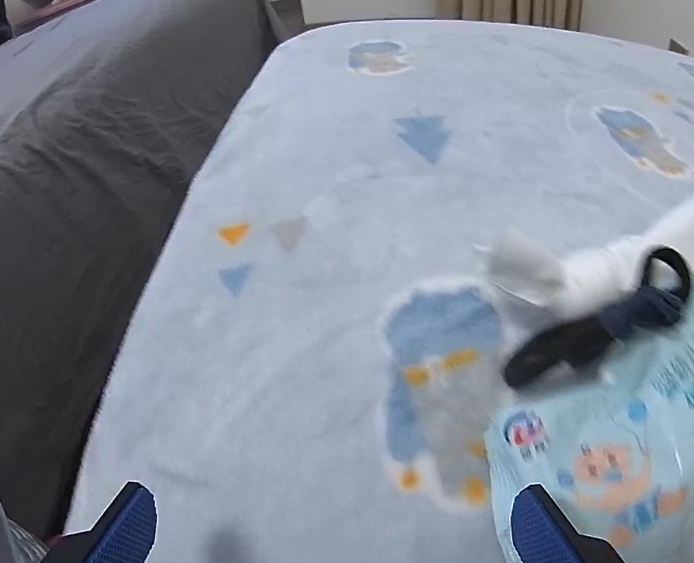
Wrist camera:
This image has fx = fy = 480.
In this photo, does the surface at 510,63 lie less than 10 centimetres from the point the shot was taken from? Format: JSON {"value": false}
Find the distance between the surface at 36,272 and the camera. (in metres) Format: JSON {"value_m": 0.381}
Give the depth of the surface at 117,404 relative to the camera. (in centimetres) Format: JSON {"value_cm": 15.7}
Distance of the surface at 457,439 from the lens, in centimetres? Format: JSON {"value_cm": 13.8}
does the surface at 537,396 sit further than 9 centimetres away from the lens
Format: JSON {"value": true}
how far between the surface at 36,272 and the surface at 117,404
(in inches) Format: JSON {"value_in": 12.2}
